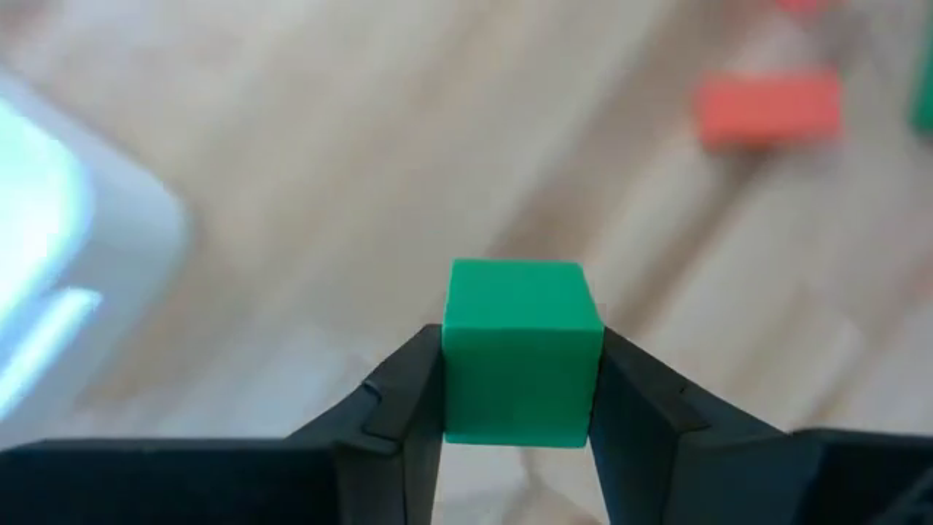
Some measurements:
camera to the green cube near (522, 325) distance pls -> About 8.7 centimeters.
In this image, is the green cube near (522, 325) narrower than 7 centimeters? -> yes
